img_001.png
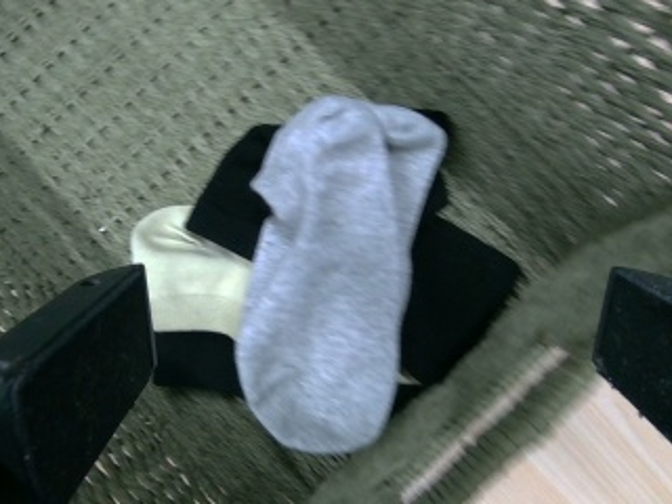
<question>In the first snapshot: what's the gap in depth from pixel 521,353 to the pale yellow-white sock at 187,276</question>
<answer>5.2 cm behind.</answer>
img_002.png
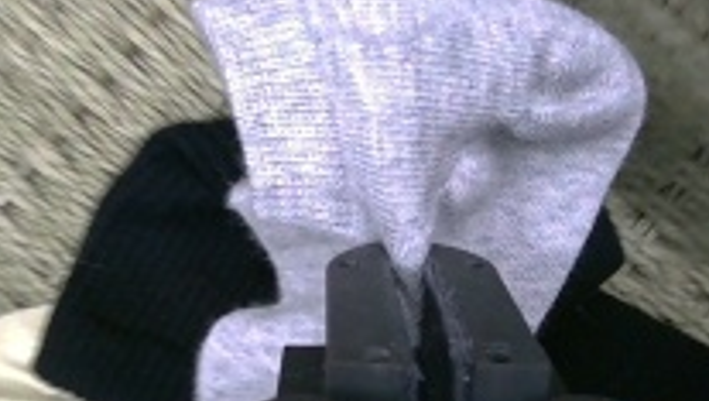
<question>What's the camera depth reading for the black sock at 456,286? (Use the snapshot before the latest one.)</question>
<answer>I'd estimate 22.2 cm.</answer>
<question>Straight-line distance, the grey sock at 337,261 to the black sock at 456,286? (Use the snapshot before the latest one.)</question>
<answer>approx 6.4 cm</answer>
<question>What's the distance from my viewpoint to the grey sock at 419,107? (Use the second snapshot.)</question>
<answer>The grey sock at 419,107 sits about 11.3 cm away.</answer>
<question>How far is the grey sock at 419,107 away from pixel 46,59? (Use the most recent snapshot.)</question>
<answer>Looks like 12.1 cm.</answer>
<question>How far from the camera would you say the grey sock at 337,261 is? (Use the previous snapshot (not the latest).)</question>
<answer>Close to 19.8 cm.</answer>
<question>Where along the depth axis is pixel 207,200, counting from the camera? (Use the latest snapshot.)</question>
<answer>The camera is 16.4 cm from pixel 207,200.</answer>
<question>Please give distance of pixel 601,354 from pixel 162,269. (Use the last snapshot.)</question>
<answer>Approximately 10.1 cm.</answer>
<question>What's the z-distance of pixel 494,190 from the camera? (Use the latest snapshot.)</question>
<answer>I'd say 14.3 cm.</answer>
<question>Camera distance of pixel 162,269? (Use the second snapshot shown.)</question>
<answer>About 16.7 cm.</answer>
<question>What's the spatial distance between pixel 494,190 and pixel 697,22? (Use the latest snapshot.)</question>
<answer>It comes to 7.9 cm.</answer>
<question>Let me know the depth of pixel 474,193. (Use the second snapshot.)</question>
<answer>14.1 cm or so.</answer>
